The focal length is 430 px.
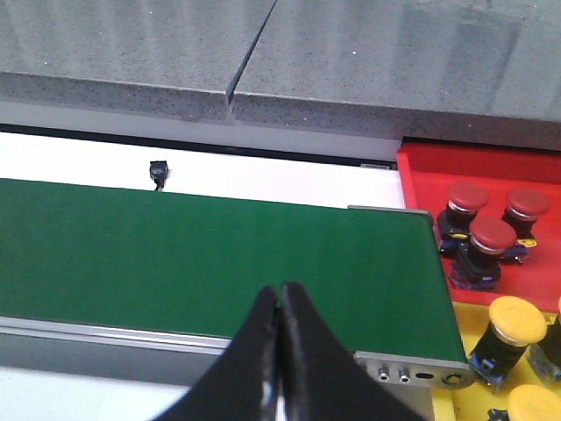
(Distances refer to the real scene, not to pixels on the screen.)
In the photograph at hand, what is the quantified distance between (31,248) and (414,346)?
30.5 centimetres

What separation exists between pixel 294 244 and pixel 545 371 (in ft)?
0.730

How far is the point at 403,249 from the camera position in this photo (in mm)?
367

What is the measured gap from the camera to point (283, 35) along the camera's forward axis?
2.234 feet

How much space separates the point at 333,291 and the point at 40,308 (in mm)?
213

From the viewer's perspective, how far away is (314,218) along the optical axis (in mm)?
392

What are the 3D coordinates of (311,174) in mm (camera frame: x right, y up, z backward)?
(44, 33, -560)

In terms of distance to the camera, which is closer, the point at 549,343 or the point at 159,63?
the point at 549,343

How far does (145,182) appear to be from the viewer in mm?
535

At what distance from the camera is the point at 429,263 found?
0.356 meters

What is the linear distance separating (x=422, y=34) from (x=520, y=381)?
1.812ft

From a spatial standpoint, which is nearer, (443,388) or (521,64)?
(443,388)

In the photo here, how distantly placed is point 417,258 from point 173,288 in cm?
19.9

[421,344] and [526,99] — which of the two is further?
[526,99]

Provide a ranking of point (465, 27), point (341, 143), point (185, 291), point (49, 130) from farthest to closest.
point (465, 27), point (49, 130), point (341, 143), point (185, 291)

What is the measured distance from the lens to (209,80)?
0.545 m

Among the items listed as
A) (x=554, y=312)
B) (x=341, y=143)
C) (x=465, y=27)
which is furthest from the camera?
(x=465, y=27)

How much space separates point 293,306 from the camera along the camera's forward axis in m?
0.098

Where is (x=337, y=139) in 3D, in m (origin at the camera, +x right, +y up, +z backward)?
(0.078, 0.080, -0.564)

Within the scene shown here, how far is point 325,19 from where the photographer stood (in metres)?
0.750

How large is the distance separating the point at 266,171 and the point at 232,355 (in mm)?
489

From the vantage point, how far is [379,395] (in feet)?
0.217

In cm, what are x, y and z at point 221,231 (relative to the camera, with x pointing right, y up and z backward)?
(-4.9, -2.7, -37.5)
